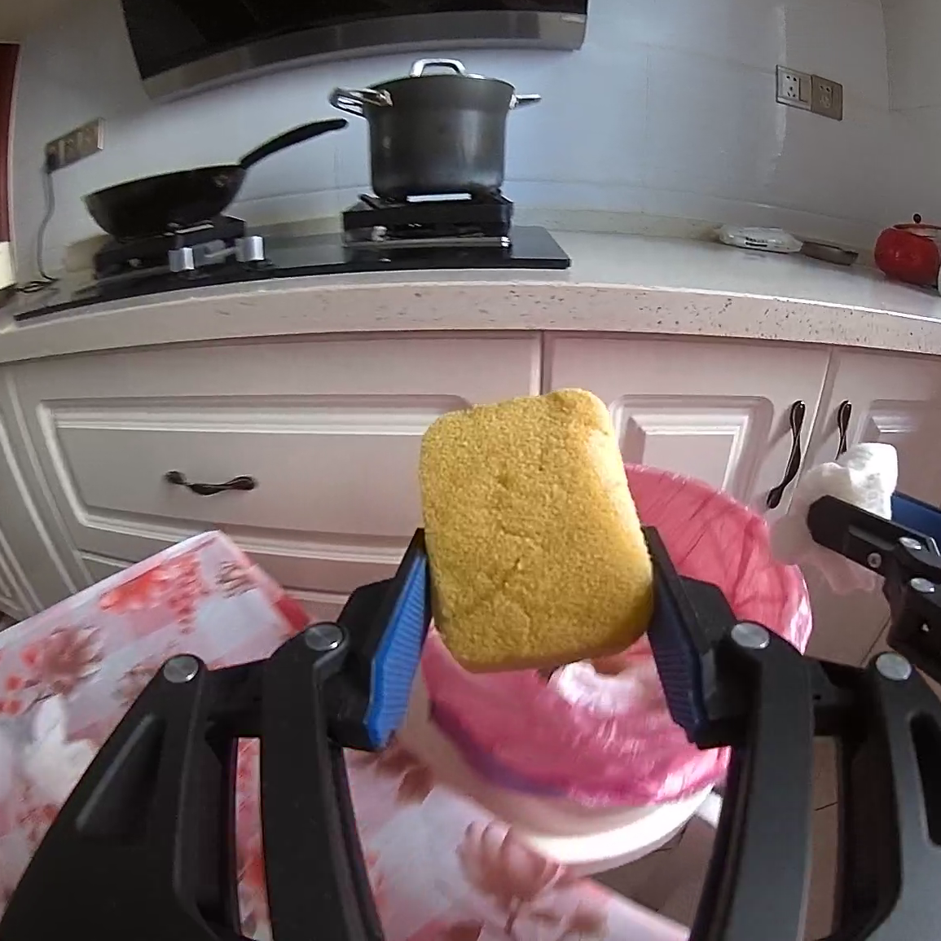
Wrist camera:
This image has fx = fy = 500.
the yellow sponge located at [540, 567] grasp width: 47 millimeters
real distance the pot located at [437, 129] to the yellow sponge located at [540, 567]: 579 millimeters
nearer item, the pot located at [437, 129] vs the yellow sponge located at [540, 567]: the yellow sponge
